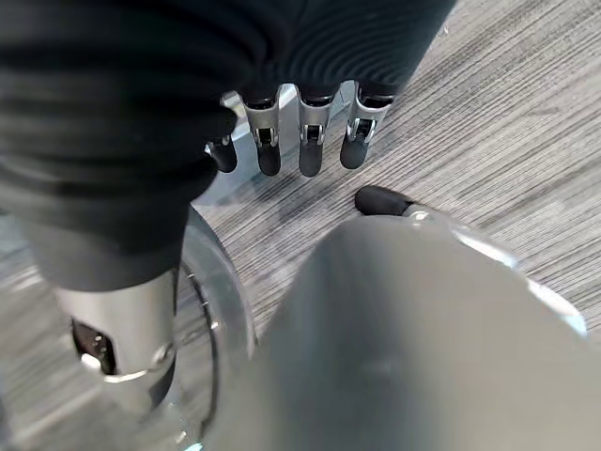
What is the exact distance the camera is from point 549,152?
1.690 ft

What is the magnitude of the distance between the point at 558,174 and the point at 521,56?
0.699ft

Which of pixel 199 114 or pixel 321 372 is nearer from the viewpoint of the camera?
pixel 199 114

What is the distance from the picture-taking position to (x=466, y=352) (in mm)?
77

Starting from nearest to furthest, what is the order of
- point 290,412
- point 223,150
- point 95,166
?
point 95,166, point 290,412, point 223,150

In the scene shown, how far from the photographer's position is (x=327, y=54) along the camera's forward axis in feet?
0.243

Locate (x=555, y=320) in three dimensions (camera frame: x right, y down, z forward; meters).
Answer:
(0.071, 0.022, 0.079)

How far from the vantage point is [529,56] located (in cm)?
50.7

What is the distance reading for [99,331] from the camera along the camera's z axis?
0.246 feet

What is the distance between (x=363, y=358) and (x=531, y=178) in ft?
2.057

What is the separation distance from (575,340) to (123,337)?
115 millimetres

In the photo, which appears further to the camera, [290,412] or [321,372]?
[290,412]

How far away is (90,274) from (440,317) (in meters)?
0.088

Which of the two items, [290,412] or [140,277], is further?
[290,412]

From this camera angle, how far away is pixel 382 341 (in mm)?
79

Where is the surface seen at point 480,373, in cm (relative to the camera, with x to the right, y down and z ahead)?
(4.8, 3.3, 7.4)

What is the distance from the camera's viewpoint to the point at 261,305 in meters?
0.690

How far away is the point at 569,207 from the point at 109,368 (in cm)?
70.1

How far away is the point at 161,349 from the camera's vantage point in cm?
9.1

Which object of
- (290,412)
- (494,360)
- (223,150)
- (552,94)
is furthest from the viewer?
(552,94)

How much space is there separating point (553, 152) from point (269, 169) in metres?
0.590

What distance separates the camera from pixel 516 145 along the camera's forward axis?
1.728 ft

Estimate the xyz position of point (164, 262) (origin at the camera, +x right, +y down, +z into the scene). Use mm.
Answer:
(-29, 5, 71)
